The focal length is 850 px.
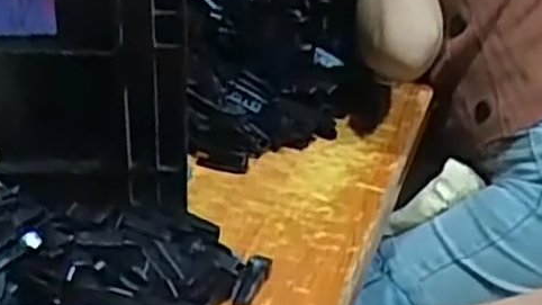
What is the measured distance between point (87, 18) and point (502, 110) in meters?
0.444

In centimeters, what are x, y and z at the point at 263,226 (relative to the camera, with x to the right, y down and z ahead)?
(-0.6, 6.0, 68.8)

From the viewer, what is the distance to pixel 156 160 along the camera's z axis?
0.658 metres

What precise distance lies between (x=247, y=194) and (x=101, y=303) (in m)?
0.205

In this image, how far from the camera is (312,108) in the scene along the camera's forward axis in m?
0.813

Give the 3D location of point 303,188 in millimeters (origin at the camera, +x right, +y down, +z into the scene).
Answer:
(27, 32, 741)

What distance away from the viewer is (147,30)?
59.9 cm

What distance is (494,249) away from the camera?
817mm

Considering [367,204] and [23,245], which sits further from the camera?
[367,204]

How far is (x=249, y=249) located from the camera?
66.5 cm

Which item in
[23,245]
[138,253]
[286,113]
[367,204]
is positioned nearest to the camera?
[23,245]

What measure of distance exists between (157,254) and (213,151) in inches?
7.18

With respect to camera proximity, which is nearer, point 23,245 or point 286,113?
point 23,245

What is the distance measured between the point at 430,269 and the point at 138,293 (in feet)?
1.178

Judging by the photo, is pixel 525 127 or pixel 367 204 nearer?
pixel 367 204

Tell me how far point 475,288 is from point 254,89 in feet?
0.929

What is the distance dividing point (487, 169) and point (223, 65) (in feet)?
0.947

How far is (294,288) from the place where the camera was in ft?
2.038

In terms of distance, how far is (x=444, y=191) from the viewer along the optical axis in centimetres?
86.9

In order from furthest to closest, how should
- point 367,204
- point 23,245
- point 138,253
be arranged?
point 367,204 > point 138,253 > point 23,245

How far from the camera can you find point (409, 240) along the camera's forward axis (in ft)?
2.783

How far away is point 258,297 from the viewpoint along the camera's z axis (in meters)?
0.608

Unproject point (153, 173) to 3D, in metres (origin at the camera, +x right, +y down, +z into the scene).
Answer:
(-0.093, 0.017, 0.663)
